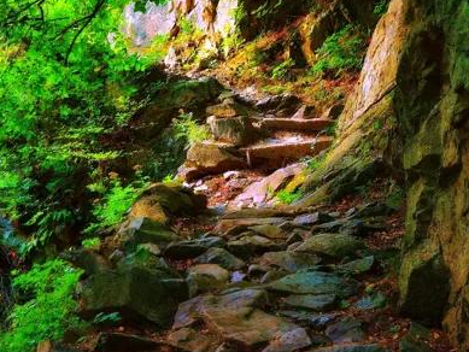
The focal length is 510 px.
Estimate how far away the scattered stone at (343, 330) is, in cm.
407.8
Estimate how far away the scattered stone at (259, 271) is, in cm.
567.6
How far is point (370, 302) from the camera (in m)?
4.516
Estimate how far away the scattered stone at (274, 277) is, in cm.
546.1
